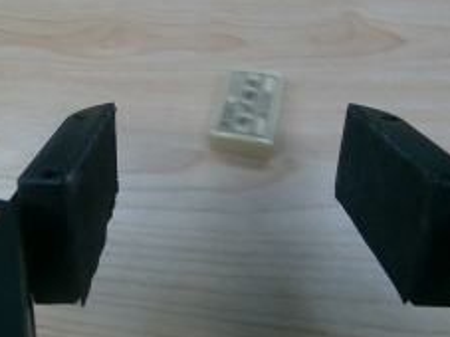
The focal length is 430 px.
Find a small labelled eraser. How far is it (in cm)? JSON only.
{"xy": [246, 115], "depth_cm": 15.2}
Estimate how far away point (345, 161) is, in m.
0.105
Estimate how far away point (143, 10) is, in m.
0.206
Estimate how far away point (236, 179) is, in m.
0.153
